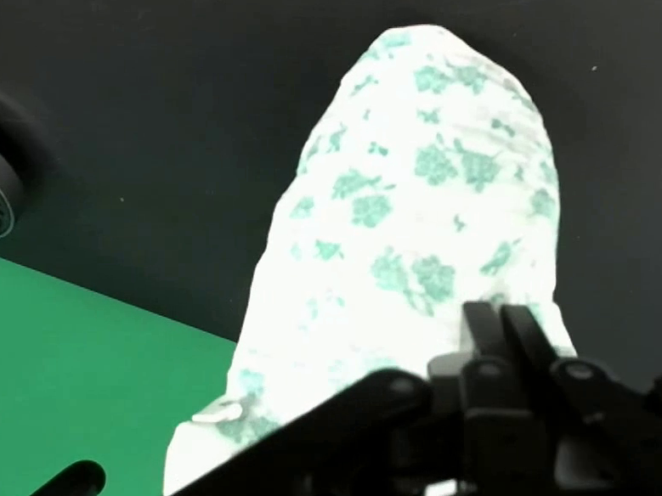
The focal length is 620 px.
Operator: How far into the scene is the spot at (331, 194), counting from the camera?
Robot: 193 mm
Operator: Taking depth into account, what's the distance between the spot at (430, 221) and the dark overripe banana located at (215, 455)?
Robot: I can't find the dark overripe banana in this picture.
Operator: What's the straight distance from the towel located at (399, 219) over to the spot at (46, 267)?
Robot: 388 mm
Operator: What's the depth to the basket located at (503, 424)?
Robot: I don't see any basket in this image.
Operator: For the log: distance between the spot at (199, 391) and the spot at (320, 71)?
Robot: 309 mm
